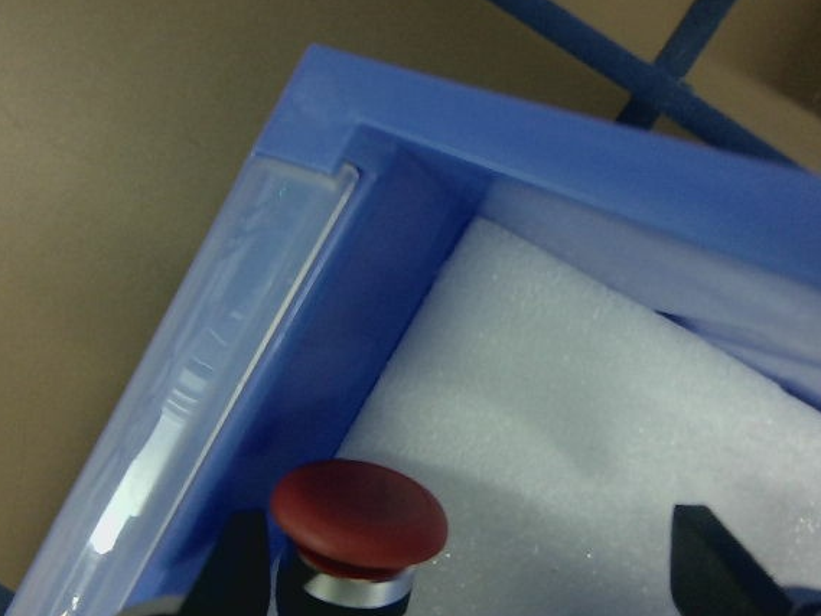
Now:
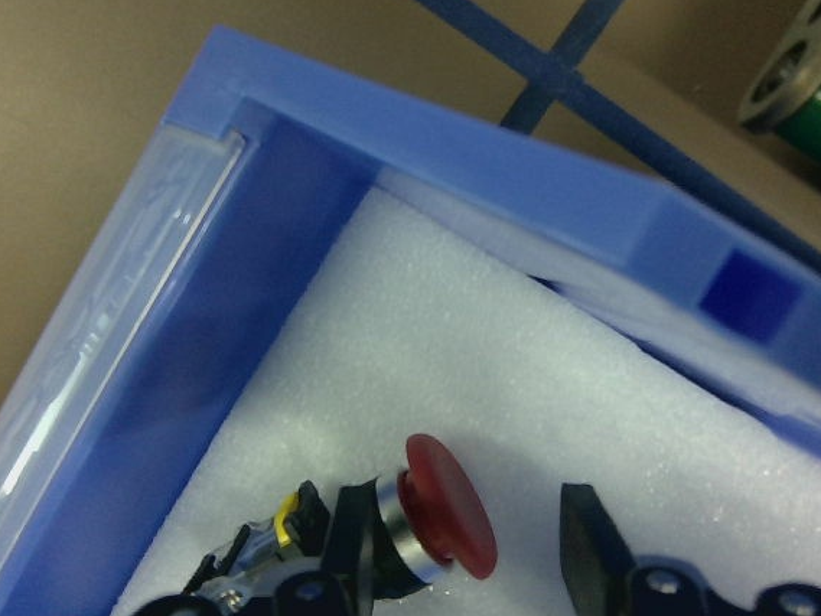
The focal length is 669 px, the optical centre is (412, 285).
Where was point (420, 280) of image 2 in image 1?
[534, 320]
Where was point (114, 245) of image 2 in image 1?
[206, 295]
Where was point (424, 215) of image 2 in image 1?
[537, 247]
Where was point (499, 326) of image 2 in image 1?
[624, 368]
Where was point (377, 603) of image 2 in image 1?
out of view
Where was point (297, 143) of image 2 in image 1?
[414, 174]
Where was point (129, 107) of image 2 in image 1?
[196, 137]
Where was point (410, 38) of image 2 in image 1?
[501, 52]
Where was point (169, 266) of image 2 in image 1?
[276, 319]
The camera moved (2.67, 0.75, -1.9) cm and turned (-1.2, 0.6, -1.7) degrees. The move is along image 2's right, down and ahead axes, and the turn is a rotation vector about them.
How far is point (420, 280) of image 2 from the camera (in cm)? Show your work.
Match in image 1: (534, 320)
Lens distortion: small
Corrected for the turn = (534, 320) rotated by (1.2, -0.6, 1.7) degrees = (526, 309)
Parallax in x = 526 - 420 = 106 px
Pixels from centre = 526 - 412 = 114 px
Depth = (focal length * move right - pixels from centre * move ahead) / parallax = (669 * 2.67 - 114 * (-1.9)) / 106 = (1786.23 - (-216.6)) / 106 = 2002.83 / 106 = 18.9 cm
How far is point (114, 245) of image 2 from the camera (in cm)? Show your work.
Match in image 1: (206, 295)
Lens distortion: small
Corrected for the turn = (206, 295) rotated by (1.2, -0.6, 1.7) degrees = (198, 275)
Parallax in x = 198 - 114 = 84 px
Pixels from centre = 198 - 412 = -214 px
Depth = (focal length * move right - pixels from centre * move ahead) / parallax = (669 * 2.67 - (-214) * (-1.9)) / 84 = (1786.23 - 406.6) / 84 = 1379.63 / 84 = 16.4 cm
